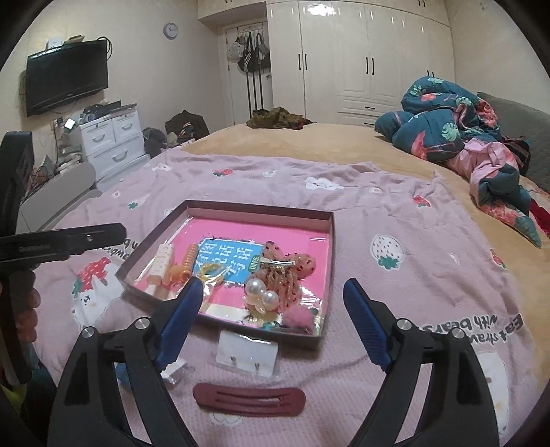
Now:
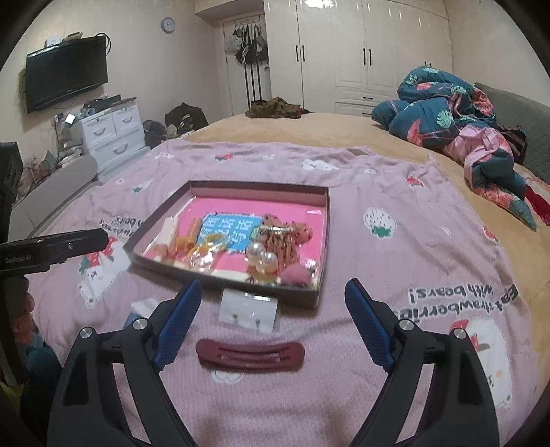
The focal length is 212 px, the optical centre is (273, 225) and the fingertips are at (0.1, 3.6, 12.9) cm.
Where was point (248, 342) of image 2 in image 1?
[247, 385]
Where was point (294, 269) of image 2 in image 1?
[297, 311]
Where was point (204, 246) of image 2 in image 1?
[200, 277]
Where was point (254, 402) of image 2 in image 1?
[253, 445]
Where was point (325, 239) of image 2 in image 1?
[329, 272]
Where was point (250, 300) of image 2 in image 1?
[249, 343]
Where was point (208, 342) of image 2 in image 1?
[206, 385]
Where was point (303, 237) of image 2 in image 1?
[306, 270]
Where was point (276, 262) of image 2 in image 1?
[277, 300]
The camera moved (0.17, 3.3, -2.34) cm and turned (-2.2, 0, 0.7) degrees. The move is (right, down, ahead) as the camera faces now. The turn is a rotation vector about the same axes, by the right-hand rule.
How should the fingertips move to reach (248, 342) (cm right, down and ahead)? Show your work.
In image 1: (247, 385)
Lens distortion: too large to triangulate
Depth by eye ~ 19.8 cm
Right of the camera ~ -2.6 cm
Down from the camera ~ 12.3 cm
Offset = (right, down, depth) - fingertips = (-2.6, 12.3, 19.8) - (0.1, 3.6, 12.9) = (-2.7, 8.7, 6.9) cm
Between the fingers? no
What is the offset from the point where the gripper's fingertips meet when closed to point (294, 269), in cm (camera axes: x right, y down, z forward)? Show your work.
In image 1: (297, 311)
Lens distortion: too large to triangulate
Depth by eye ~ 23.8 cm
Right of the camera ~ 2.5 cm
Down from the camera ~ 5.0 cm
Offset = (right, down, depth) - fingertips = (2.5, 5.0, 23.8) - (0.1, 3.6, 12.9) = (2.4, 1.4, 10.9) cm
Between the fingers? no
